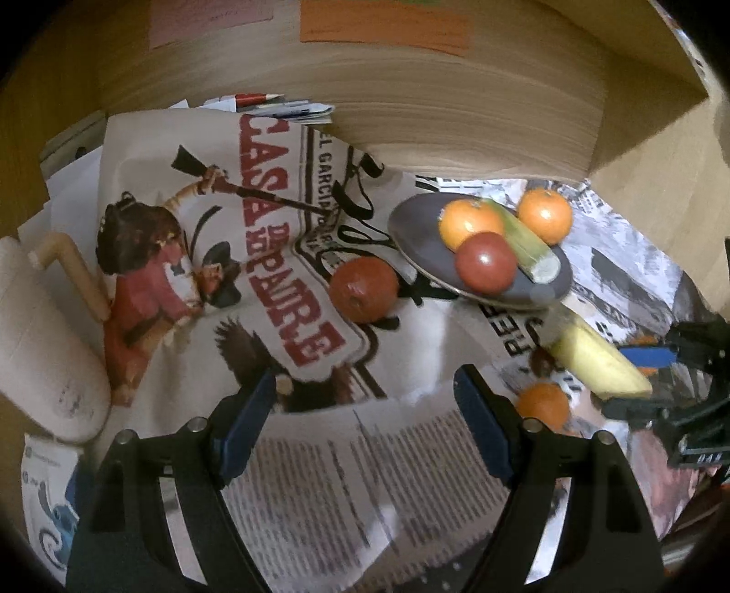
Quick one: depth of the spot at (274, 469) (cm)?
Approximately 11.4 centimeters.

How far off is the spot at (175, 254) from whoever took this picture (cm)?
Around 17.5 centimeters.

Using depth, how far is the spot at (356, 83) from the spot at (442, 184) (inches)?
About 7.1 inches.

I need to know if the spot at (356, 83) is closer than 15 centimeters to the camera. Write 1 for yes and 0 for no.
0

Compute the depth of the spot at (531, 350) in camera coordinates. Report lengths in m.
I'd say 0.184 meters.

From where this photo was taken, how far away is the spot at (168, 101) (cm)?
I'd estimate 20.0 centimeters.

